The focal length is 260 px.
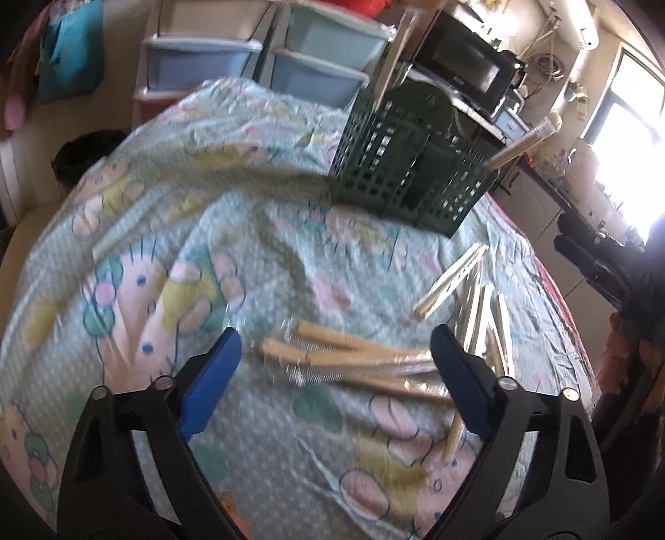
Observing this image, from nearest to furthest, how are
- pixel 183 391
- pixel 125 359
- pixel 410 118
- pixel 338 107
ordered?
pixel 183 391, pixel 125 359, pixel 410 118, pixel 338 107

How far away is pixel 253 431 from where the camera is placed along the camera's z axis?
0.337 feet

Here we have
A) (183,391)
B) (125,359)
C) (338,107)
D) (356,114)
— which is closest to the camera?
(183,391)

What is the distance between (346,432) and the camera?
11.7 cm

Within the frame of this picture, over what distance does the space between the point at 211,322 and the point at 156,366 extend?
4.2cm

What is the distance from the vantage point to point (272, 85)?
0.605m

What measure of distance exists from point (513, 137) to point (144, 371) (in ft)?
5.879

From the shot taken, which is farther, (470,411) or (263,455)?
(263,455)

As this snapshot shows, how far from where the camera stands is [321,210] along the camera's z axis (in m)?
0.243

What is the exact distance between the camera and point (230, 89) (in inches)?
16.51

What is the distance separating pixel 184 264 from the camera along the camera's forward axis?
14.8cm

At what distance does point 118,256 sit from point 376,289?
190mm

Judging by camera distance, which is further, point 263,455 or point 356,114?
point 356,114

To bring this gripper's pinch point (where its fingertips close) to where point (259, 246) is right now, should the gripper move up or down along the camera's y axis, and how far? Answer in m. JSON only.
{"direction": "up", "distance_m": 0.049}

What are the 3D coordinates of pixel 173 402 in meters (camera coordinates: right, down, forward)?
(-0.051, 0.044, 0.062)

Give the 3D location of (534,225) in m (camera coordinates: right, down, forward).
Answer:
(1.271, -0.246, 1.226)

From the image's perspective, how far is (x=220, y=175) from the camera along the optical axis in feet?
0.729

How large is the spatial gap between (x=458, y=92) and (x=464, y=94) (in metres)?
0.024

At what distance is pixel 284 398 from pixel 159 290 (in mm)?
97

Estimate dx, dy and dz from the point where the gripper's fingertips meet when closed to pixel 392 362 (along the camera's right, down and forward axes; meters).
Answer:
(0.037, 0.024, 0.013)

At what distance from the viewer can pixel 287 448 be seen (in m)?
0.102

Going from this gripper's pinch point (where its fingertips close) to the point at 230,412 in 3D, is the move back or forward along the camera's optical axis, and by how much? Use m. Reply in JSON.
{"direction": "back", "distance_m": 0.026}

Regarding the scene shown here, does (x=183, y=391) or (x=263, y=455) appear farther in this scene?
(x=263, y=455)

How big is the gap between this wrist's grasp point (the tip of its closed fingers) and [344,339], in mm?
24

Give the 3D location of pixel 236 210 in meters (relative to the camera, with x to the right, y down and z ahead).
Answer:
(-0.079, -0.045, 0.200)

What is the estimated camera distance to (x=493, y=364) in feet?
0.588

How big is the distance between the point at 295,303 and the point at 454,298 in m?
0.158
